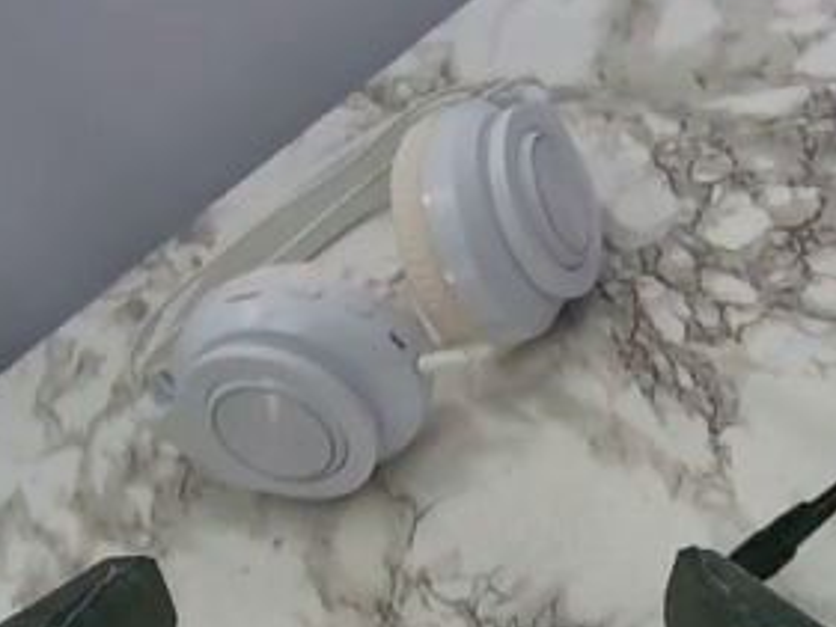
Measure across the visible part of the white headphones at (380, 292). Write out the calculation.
Real span ≈ 17.3 cm
Edges: (188, 457), (568, 133)
Apparent span = sqrt((568 - 188)^2 + (457 - 133)^2) = 499 px
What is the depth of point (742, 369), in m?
0.36
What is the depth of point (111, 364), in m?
0.55
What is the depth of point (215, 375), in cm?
36.7
